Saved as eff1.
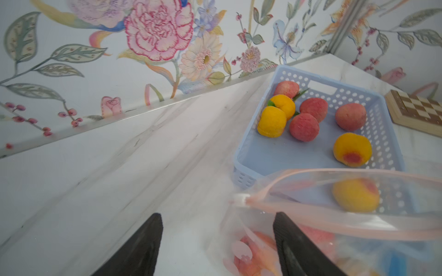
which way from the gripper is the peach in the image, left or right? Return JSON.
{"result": "right"}

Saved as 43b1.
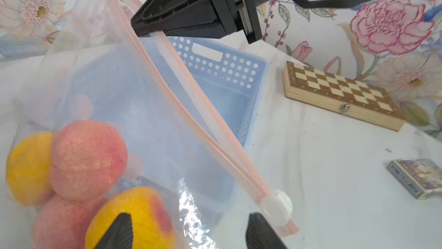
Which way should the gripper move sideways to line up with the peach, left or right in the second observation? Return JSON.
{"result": "left"}

